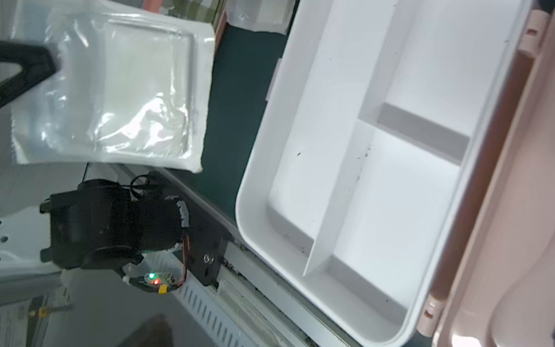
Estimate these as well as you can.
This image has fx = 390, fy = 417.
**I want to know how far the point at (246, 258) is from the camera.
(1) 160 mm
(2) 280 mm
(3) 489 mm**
3

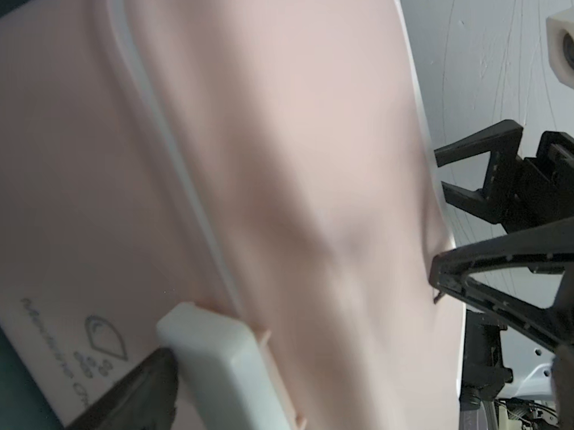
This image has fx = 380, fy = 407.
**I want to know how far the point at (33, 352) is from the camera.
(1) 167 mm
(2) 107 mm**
1

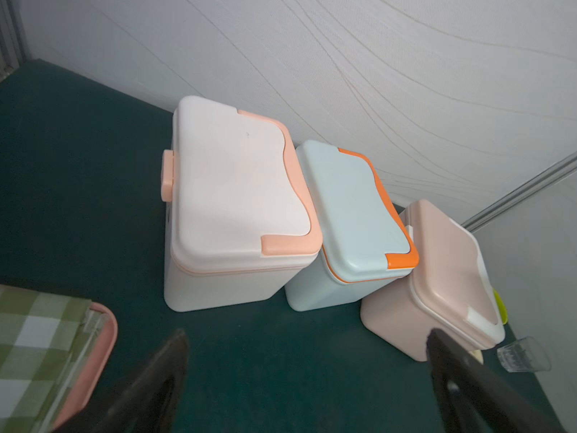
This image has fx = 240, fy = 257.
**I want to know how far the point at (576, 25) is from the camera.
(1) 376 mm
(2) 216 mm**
1

